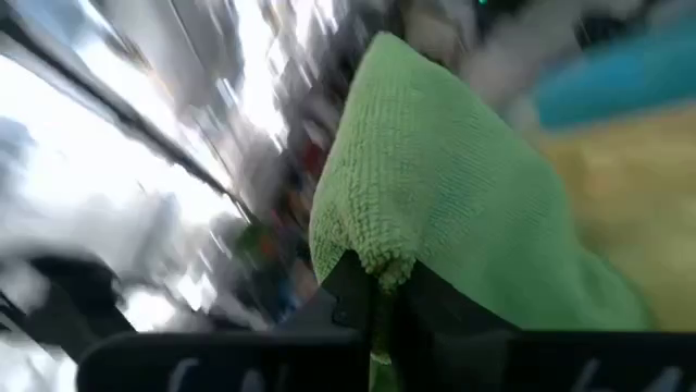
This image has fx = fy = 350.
Identify whichever of the surface at (370, 211) and the surface at (285, 114) lies farther from the camera. Answer: The surface at (285, 114), by depth.
If I'm looking through this camera, how far away is the surface at (79, 201)? Answer: Around 7.0 feet.
Estimate depth: the surface at (150, 96). Answer: The camera is 7.4 feet from the surface at (150, 96).
What distance separates the surface at (83, 199) from the camera? Answer: Approximately 7.1 feet.
Who is nearer to the camera, the surface at (42, 308) or the surface at (310, 53)? Answer: The surface at (42, 308) sits closer.
Could you tell me how far apart the surface at (370, 211) and the surface at (42, 308) really are? Answer: Roughly 1.4 feet.
